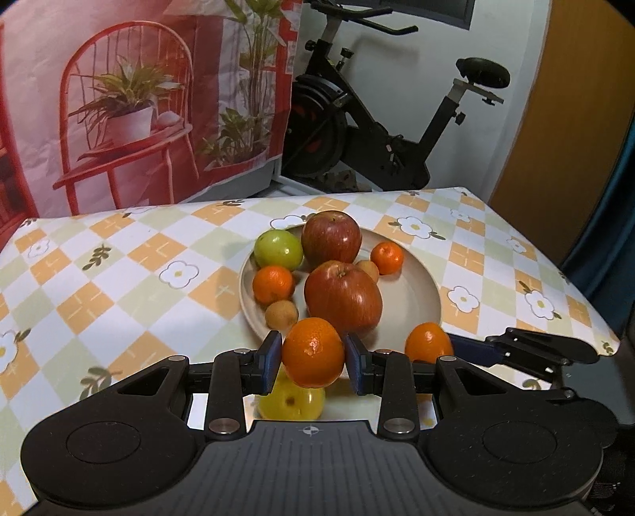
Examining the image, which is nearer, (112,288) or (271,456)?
(271,456)

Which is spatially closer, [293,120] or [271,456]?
[271,456]

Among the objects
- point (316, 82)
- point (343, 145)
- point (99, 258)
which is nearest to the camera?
point (99, 258)

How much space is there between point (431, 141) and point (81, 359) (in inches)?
47.11

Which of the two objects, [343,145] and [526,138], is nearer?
[526,138]

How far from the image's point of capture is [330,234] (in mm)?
280

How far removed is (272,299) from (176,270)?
0.399 ft

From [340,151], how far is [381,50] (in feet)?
1.867

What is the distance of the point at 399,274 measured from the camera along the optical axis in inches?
12.76

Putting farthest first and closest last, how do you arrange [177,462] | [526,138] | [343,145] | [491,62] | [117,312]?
1. [343,145]
2. [491,62]
3. [526,138]
4. [117,312]
5. [177,462]

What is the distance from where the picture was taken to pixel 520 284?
346 mm

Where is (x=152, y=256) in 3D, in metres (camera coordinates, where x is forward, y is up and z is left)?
(0.308, 0.014, 0.182)

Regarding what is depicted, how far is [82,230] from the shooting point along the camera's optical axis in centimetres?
32.8

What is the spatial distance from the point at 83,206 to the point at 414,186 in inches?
47.35

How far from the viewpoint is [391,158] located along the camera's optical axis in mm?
1084

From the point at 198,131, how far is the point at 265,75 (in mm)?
350

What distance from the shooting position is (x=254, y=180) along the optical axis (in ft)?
4.007

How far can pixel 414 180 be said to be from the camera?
1.153m

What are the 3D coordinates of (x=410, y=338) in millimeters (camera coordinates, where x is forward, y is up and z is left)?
(188, -47, -67)

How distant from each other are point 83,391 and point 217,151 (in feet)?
3.039

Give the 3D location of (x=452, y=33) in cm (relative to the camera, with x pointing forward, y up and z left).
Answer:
(88.7, 103.8, -62.5)

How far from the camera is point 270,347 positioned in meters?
0.128

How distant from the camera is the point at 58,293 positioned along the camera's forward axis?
24.3 cm
